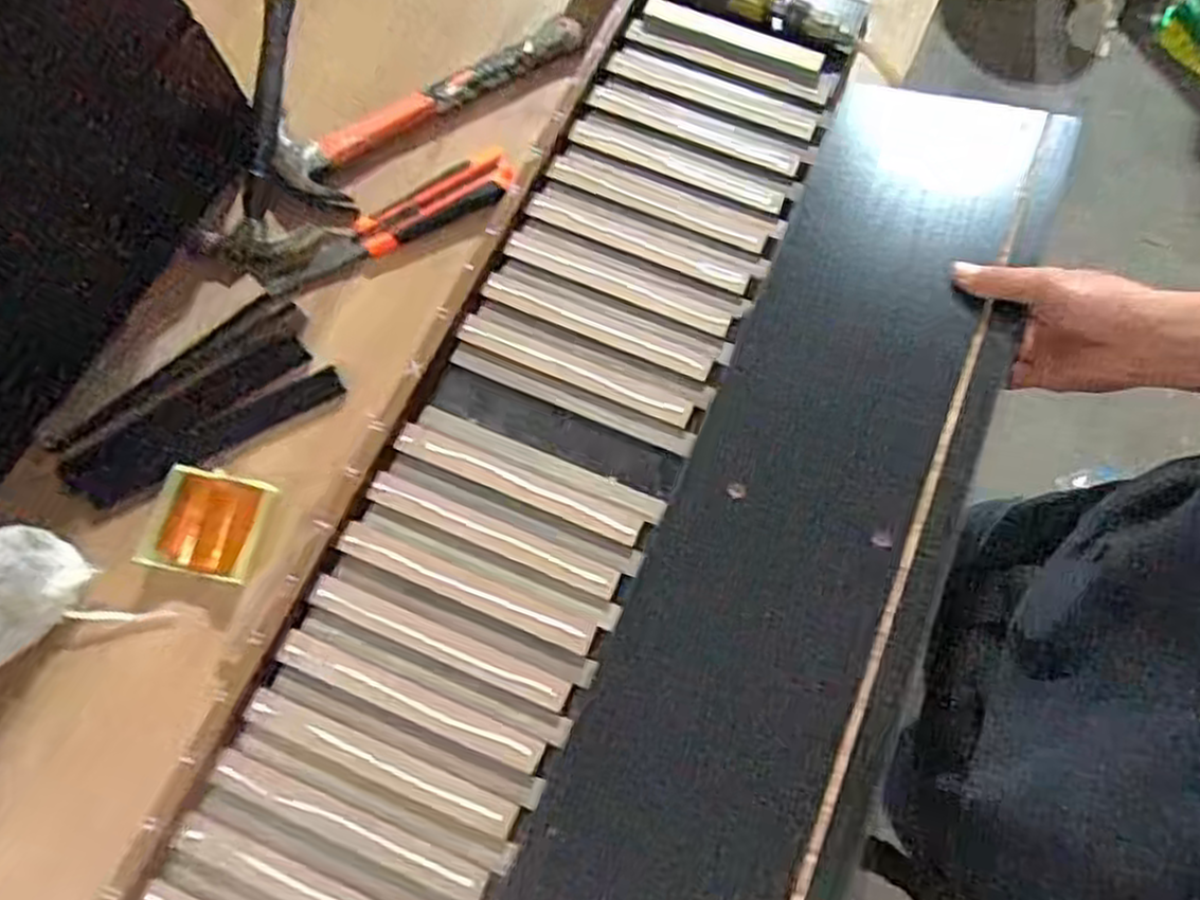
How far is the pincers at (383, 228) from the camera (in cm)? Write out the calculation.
Edges: (213, 255), (512, 168)
Actual size ≈ 23.4 cm
Apparent size = √((512 − 213)² + (255 − 168)²) = 311 px
Focal length ≈ 830 px
Distance from the camera = focal length × actual size ÷ apparent size = 830 × 23.4 ÷ 311 = 62.5 cm
